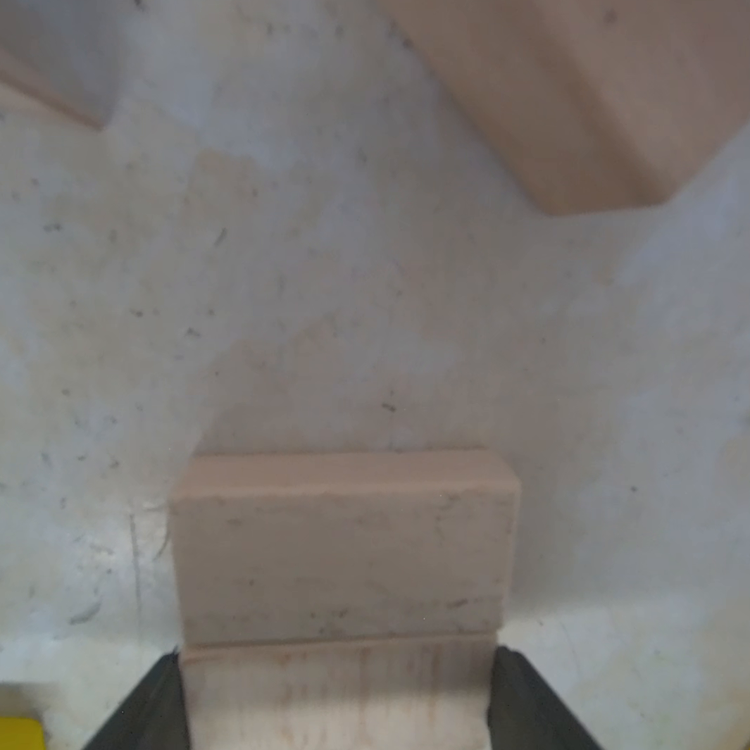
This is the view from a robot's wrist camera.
Q1. Which gripper-frame move puts the fingers right at the blocks at <339, 551>? Use mm. Reply in plain English.
A1. 2 mm left, 26 mm up and 1 mm back from the fingertips.

